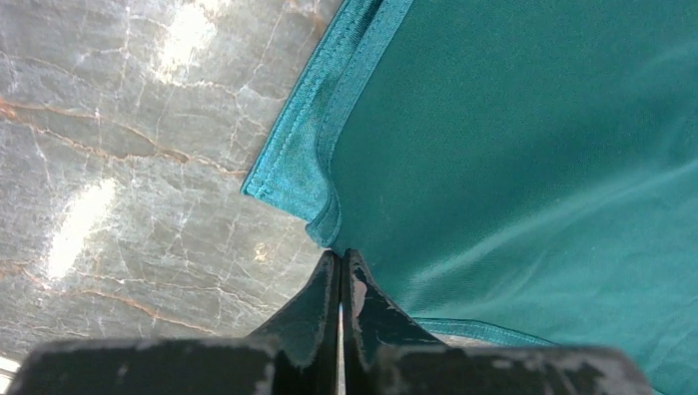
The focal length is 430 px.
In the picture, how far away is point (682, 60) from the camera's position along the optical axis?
15.9 cm

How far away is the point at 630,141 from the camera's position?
0.174 meters

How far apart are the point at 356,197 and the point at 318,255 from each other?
0.049 metres

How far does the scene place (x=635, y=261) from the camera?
8.49 inches

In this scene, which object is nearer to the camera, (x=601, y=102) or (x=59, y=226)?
(x=601, y=102)

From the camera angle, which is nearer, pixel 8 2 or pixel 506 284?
pixel 8 2

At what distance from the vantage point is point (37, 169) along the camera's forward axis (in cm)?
18.1

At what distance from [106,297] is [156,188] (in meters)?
0.083

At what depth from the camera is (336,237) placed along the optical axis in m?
0.183

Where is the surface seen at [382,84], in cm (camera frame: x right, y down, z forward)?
(1.3, -4.2, 16.2)

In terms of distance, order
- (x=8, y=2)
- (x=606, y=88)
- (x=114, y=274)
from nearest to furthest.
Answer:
(x=8, y=2) < (x=606, y=88) < (x=114, y=274)

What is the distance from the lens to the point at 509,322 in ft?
0.742

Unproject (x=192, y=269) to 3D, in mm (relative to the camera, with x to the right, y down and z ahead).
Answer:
(-80, 37, 218)

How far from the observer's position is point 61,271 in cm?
21.6

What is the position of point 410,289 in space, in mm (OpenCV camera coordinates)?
(28, 42, 197)

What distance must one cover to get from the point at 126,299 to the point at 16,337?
7.9cm

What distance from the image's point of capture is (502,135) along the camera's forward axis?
0.171 meters

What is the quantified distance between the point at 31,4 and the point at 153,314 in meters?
0.160

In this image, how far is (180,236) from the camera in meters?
0.205

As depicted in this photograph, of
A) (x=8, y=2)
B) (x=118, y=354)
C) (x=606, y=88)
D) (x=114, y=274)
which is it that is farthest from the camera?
(x=114, y=274)

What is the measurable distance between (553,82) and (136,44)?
0.153m

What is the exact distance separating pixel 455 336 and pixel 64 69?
214 millimetres
